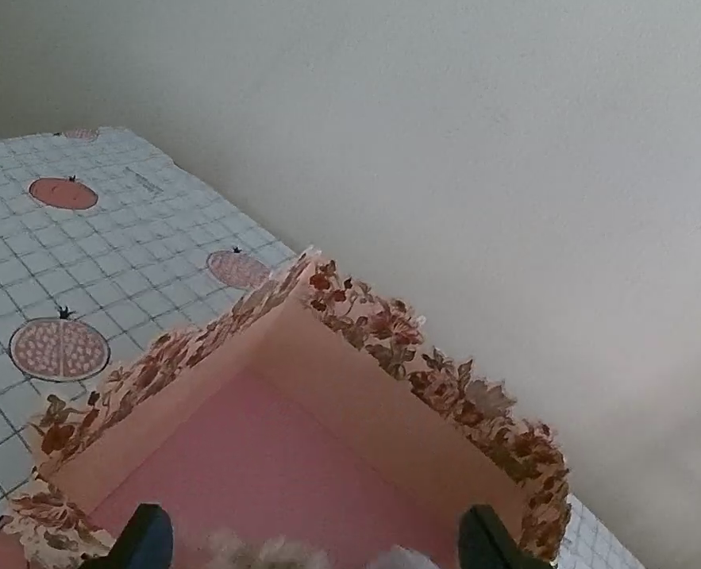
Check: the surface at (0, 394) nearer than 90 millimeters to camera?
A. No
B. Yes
A

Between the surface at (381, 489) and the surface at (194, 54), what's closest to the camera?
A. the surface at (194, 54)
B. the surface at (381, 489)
B

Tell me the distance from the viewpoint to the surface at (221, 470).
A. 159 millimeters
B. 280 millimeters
B

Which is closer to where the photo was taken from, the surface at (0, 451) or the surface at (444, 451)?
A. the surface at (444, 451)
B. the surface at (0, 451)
B

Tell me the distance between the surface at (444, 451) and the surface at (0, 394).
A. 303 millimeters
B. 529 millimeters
A

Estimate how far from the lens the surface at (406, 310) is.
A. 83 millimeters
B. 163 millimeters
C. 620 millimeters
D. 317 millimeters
D

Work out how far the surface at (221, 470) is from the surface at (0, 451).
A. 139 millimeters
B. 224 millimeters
A

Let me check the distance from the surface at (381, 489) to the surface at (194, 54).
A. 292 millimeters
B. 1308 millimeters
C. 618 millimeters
C

